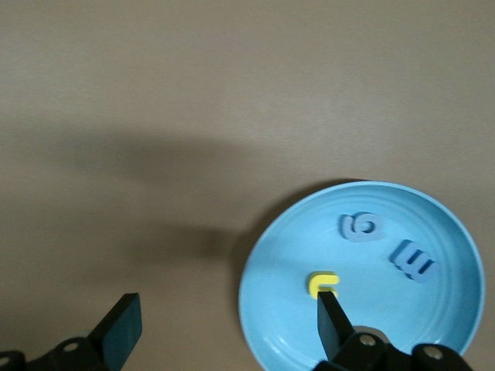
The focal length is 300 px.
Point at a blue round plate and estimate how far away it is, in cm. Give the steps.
Pixel: (267, 308)
Edges: (240, 286), (481, 260)
Span in the image = √((481 − 240)² + (286 − 260)²) = 242 px
True span ≈ 18.9 cm
Distance = focal length × true span ÷ span in the image = 300 × 18.9 ÷ 242 = 23.4 cm
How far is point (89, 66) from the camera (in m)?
0.233
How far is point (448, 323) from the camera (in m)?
0.253
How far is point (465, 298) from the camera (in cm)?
24.6
